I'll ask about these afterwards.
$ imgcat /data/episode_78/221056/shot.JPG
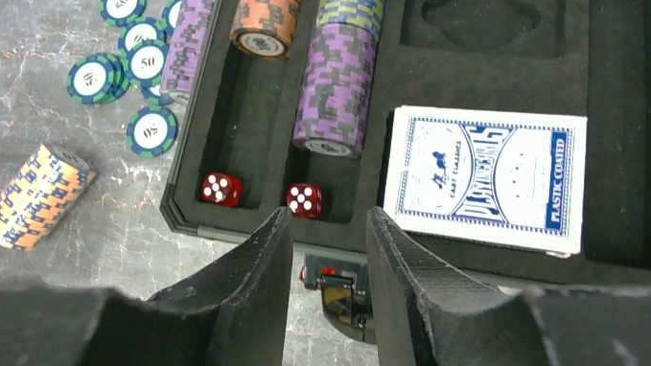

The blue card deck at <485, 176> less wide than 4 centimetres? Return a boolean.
false
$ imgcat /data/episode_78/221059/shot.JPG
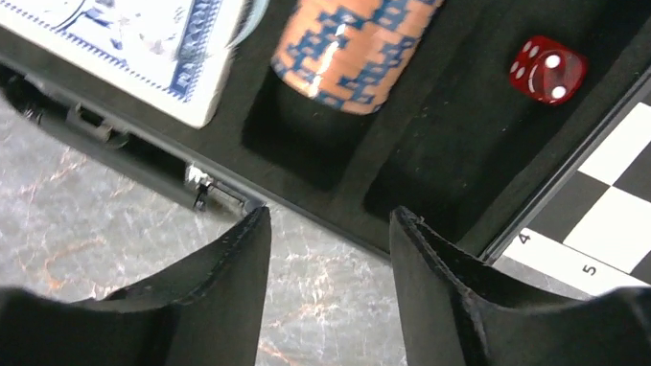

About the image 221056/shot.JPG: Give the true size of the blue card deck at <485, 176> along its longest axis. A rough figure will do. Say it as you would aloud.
nine centimetres
